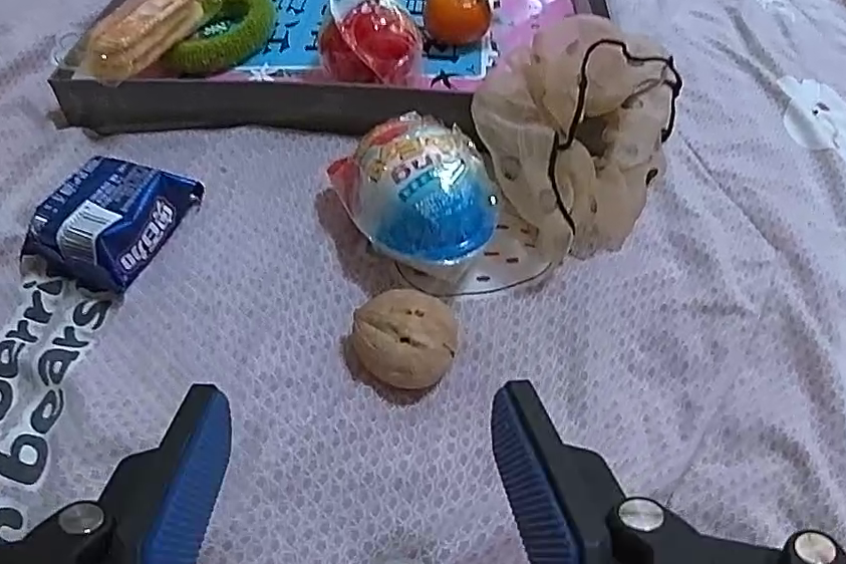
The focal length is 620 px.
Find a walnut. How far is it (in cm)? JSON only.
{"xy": [407, 335], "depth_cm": 19.1}
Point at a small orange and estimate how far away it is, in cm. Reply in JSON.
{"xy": [458, 14], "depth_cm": 32.4}
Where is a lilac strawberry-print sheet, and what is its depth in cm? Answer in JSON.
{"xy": [831, 331], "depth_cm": 19.8}
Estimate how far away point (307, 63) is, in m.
0.334
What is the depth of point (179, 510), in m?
0.085
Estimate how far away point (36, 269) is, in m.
0.252
